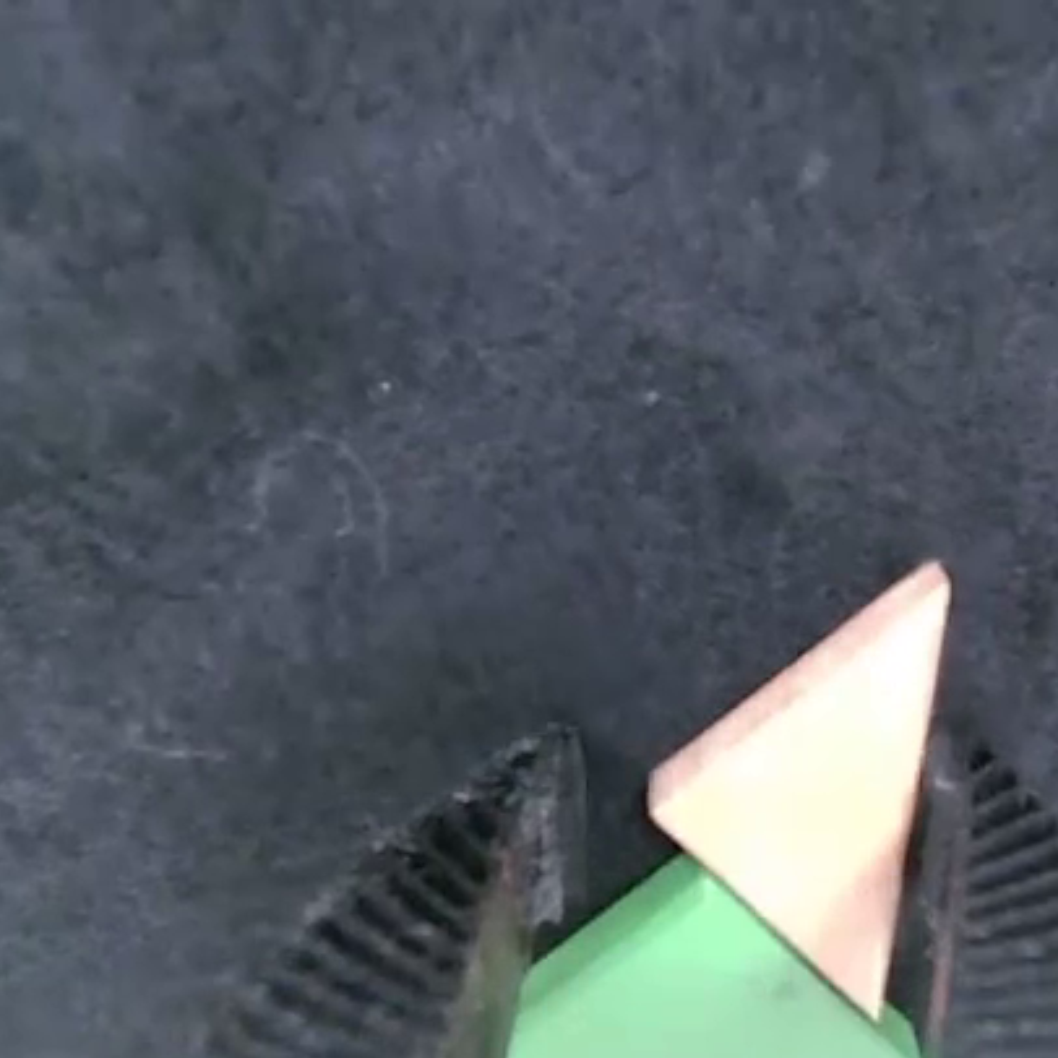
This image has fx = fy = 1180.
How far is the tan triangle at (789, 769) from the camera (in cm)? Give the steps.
Physical size ~ 2.4 cm
Edge pixels: (682, 750), (918, 792)
Size in the image = sqrt((918 - 682)**2 + (792 - 750)**2) = 240 px
Depth = focal length * physical size / size in the image = 1180 * 2.4 / 240 = 11.8 cm
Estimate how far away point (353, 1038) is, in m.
0.086
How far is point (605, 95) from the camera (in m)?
0.098
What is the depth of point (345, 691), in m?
0.119
